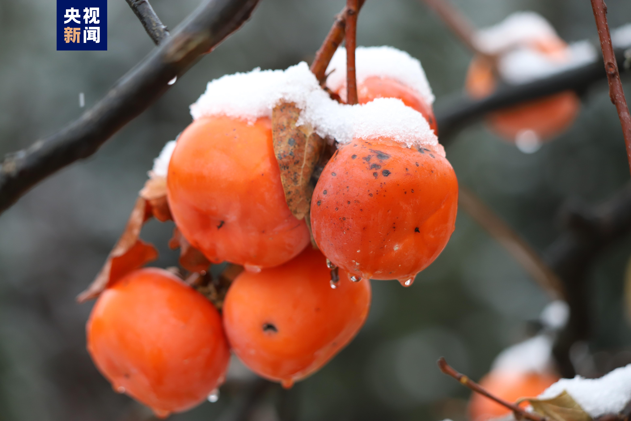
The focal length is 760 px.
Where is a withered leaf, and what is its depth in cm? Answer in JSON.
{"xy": [295, 156], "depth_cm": 34.6}
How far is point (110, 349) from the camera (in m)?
0.407
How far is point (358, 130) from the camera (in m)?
0.341
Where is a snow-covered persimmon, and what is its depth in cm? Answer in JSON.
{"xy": [385, 197], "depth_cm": 32.4}
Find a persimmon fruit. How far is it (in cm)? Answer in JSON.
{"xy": [232, 194], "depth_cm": 35.2}
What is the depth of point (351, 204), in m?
0.325
